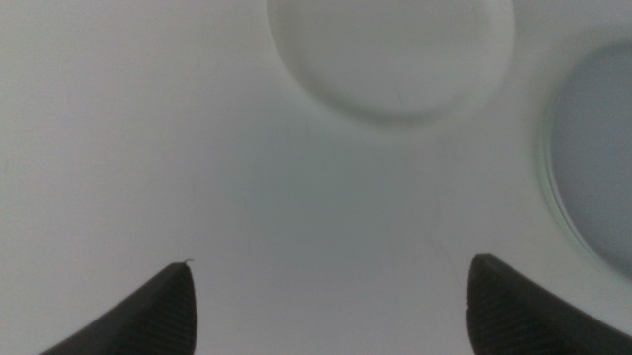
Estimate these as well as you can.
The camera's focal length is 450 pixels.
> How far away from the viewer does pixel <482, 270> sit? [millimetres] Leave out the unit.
106
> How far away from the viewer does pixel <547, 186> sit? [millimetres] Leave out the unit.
324
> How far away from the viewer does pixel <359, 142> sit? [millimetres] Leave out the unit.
322
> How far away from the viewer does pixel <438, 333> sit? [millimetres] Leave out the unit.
300
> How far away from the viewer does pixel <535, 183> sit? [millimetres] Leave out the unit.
325
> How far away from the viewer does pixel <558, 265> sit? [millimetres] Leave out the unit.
318
